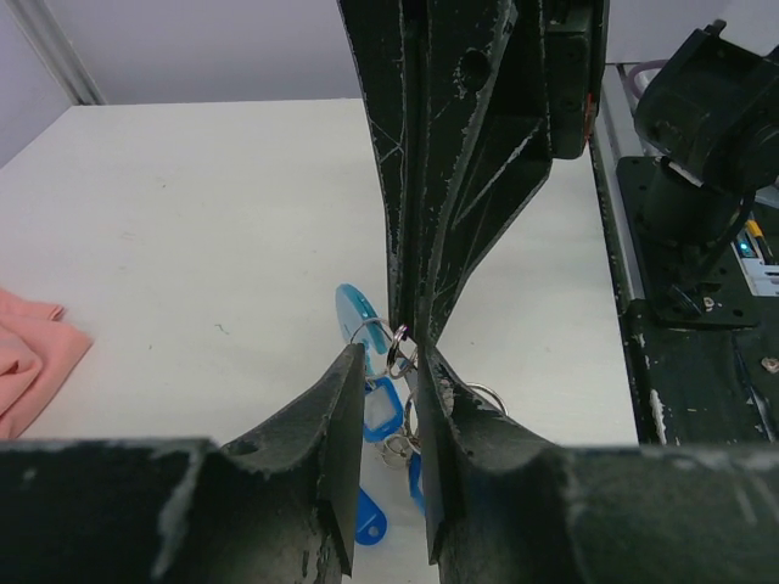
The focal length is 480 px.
### the pink cloth near 41,349 less than 50 centimetres from the end effector fingertips
True or false?
true

